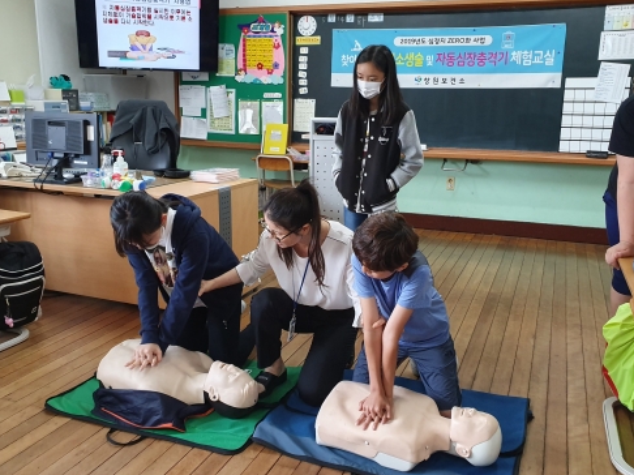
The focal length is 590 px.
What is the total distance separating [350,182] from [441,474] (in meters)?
1.39

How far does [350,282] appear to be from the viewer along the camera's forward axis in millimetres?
2034

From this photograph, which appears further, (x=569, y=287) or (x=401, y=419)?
(x=569, y=287)

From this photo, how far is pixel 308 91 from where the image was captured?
5362mm

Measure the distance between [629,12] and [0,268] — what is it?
4458 mm

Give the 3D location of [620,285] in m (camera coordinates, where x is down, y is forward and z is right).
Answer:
(0.18, 2.27, 1.16)

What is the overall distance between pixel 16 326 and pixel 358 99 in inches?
75.3

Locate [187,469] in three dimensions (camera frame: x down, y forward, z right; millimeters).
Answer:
(721, 1816, -404)

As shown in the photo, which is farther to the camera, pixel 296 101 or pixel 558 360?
pixel 296 101

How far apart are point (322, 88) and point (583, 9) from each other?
84.0 inches

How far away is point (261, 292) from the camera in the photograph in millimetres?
2232

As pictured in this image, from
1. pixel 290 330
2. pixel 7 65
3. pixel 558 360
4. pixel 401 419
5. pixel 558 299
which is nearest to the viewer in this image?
pixel 401 419

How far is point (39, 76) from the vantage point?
16.2 feet

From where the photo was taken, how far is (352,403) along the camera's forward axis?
1.86m

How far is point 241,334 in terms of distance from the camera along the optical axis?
8.34 ft

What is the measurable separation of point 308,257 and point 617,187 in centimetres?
107

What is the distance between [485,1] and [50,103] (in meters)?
3.45

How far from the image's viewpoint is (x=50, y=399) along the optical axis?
2.18m

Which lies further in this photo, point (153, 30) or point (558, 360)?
point (153, 30)

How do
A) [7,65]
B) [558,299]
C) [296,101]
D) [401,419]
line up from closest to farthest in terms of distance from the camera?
[401,419] → [558,299] → [7,65] → [296,101]

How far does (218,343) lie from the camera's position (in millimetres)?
2349

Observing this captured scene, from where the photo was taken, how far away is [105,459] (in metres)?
1.85

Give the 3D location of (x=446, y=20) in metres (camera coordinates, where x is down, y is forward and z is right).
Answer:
(-1.75, 4.86, 1.05)
